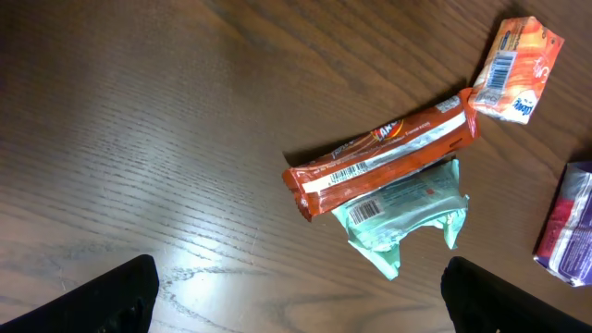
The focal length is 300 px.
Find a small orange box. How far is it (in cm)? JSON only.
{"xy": [515, 68], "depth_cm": 23.0}
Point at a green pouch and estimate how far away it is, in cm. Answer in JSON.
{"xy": [402, 213], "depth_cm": 24.1}
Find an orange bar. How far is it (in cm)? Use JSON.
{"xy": [384, 157], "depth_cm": 24.1}
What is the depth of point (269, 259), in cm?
27.6
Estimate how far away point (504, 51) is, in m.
0.234
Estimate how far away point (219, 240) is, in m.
0.259
